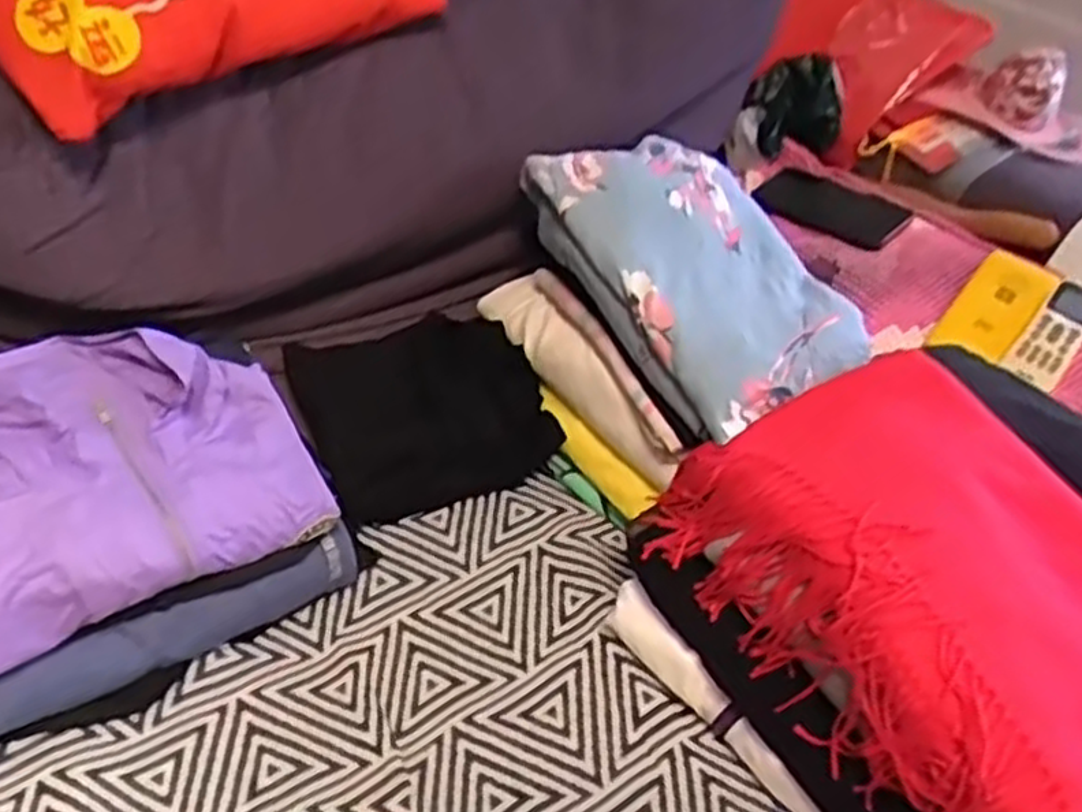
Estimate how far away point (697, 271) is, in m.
0.764
